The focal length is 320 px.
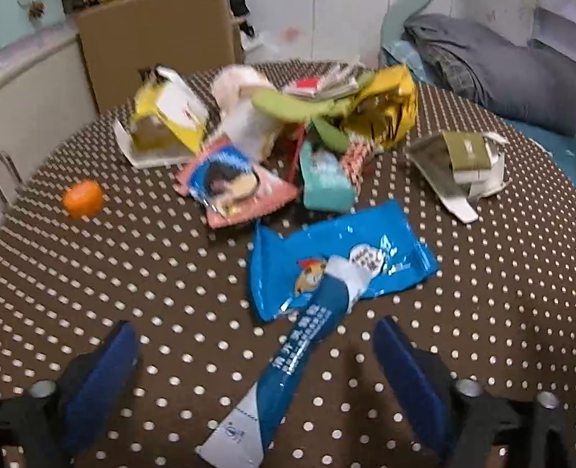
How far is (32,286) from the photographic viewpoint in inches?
5.77

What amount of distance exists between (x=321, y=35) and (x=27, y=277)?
166.9cm

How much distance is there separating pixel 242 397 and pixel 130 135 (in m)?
0.21

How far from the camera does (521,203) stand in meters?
0.22

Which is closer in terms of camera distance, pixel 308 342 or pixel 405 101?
pixel 308 342

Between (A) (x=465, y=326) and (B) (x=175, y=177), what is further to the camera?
(B) (x=175, y=177)

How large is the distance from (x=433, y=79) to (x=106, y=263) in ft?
4.78

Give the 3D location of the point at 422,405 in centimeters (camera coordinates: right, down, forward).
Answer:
(3.8, 4.7, 7.3)

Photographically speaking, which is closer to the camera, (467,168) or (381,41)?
(467,168)

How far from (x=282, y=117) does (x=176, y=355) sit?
0.16m

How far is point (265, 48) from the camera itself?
1.23 meters

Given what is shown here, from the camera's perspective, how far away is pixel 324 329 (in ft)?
0.43

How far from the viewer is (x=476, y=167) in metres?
0.20

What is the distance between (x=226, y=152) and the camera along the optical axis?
0.687ft

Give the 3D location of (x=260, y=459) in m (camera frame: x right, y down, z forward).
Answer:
(-0.008, 0.085, 0.098)

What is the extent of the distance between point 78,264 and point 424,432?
7.66 inches

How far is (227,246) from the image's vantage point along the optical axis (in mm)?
176

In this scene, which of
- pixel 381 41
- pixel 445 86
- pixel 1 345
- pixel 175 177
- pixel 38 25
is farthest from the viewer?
pixel 381 41

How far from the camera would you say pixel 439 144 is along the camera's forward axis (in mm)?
197

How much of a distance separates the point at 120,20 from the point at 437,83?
4.028 feet

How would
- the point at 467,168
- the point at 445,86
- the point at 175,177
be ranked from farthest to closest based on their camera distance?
the point at 445,86, the point at 175,177, the point at 467,168

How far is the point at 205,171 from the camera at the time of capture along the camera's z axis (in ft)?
0.67

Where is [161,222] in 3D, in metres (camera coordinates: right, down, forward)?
(-0.080, -0.008, 0.189)
